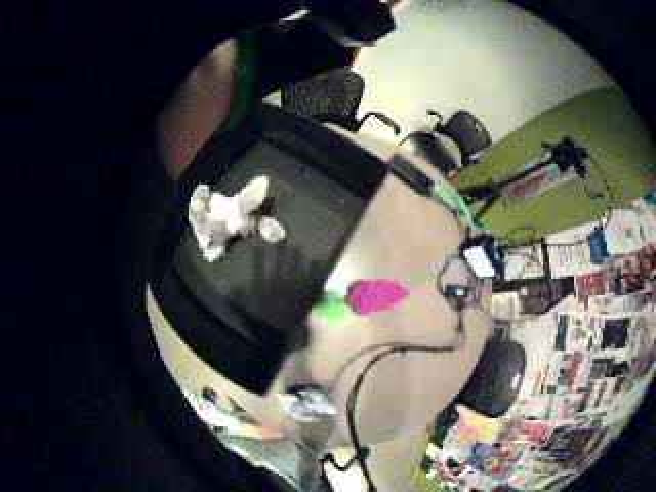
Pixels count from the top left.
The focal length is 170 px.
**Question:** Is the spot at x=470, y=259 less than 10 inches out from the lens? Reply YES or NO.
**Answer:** NO

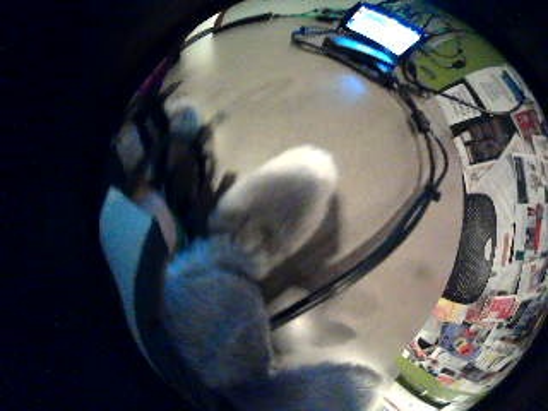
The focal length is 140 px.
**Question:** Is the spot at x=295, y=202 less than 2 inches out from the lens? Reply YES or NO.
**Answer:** NO

